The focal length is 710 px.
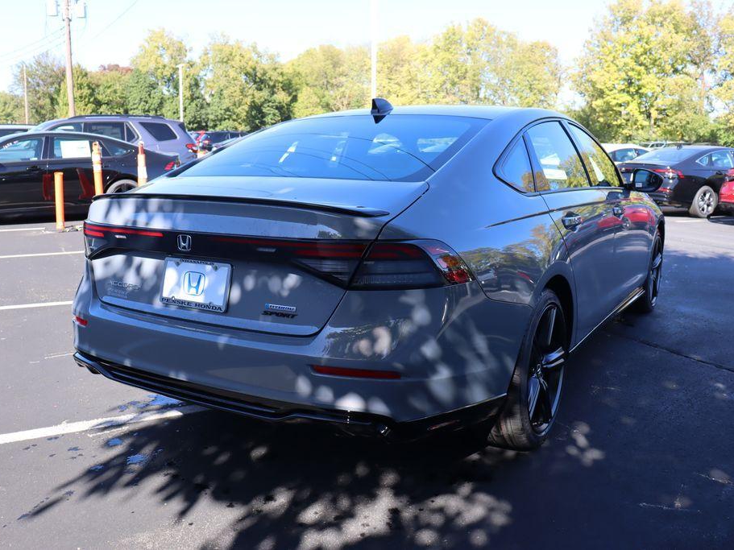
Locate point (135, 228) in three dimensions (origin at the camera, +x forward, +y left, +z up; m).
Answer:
(2.97, 0.96, 0.19)

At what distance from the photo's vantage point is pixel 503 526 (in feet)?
9.11

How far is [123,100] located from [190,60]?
897cm

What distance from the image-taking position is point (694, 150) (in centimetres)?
1493

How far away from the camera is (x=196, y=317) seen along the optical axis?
280 cm

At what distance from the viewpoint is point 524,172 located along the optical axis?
11.4ft

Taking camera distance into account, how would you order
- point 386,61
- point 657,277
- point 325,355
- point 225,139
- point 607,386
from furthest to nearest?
point 386,61 → point 225,139 → point 657,277 → point 607,386 → point 325,355

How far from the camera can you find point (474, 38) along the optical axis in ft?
229

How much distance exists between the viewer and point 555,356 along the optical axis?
140 inches

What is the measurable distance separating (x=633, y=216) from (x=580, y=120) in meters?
54.8

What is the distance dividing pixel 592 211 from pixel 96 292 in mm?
2716

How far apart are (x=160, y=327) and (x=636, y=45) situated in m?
48.2

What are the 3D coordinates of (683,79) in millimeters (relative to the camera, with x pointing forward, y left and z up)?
(44786, -20021, 12379)

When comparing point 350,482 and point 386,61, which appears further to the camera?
point 386,61

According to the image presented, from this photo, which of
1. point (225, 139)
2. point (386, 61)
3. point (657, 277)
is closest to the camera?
point (657, 277)

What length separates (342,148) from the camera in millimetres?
3482

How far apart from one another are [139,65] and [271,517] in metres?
82.0

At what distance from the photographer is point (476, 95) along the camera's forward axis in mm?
69450

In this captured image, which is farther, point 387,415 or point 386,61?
point 386,61

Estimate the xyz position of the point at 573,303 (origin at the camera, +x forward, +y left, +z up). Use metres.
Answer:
(3.73, -1.08, -0.15)

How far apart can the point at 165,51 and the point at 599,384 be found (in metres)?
79.6

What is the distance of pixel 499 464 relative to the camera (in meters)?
3.33
